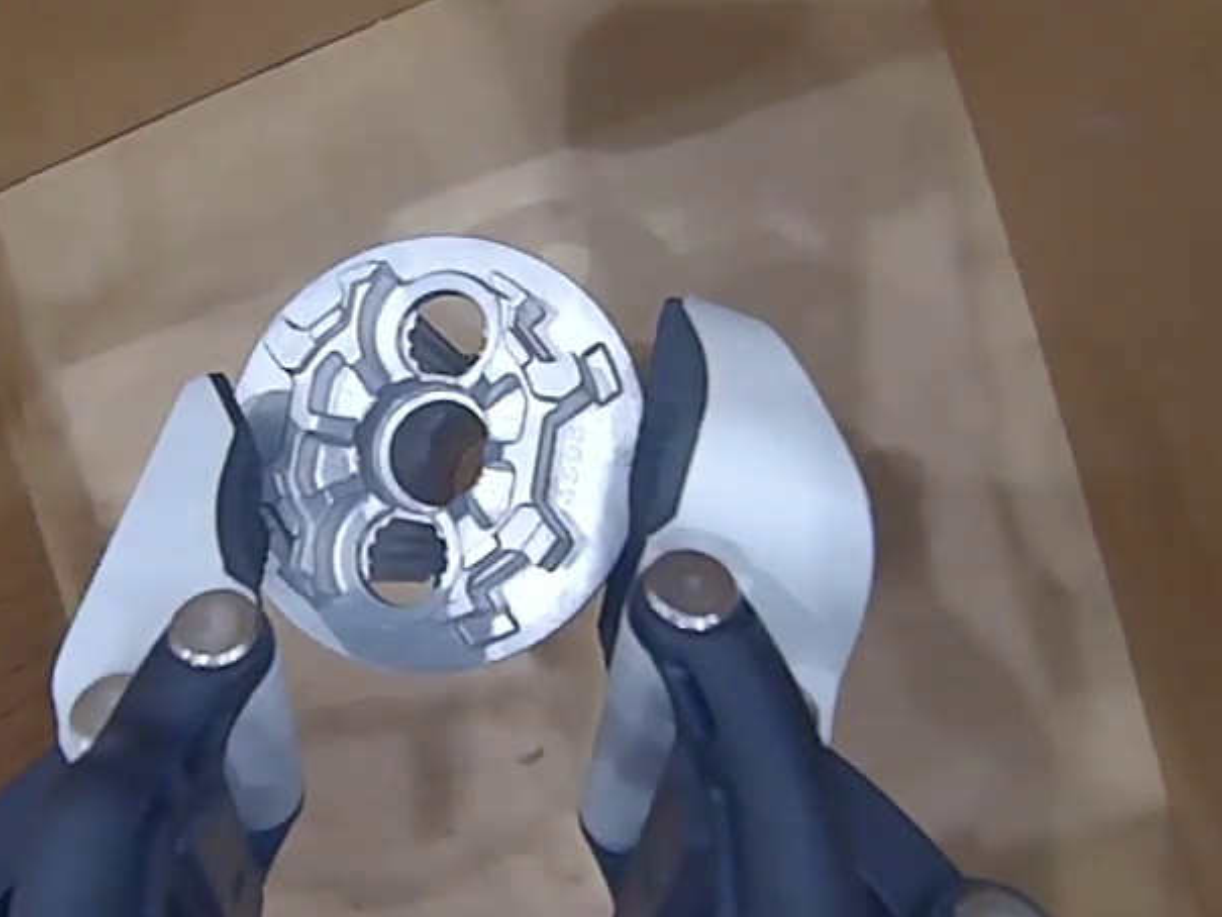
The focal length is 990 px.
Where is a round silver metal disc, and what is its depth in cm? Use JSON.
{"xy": [443, 400], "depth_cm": 11.8}
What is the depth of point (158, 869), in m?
0.073
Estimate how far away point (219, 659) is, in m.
0.089
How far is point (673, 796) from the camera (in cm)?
8.1
